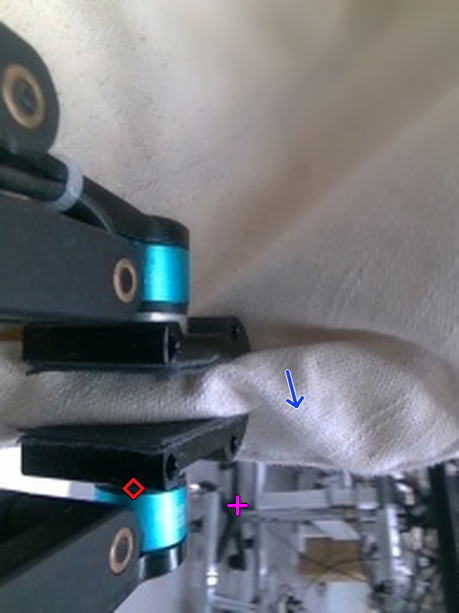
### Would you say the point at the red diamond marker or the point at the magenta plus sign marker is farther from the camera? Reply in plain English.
My answer is the point at the magenta plus sign marker.

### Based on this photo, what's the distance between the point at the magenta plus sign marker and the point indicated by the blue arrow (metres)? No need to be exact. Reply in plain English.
The distance is about 2.3 m.

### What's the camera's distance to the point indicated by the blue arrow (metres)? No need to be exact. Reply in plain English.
Maybe 0.1 m.

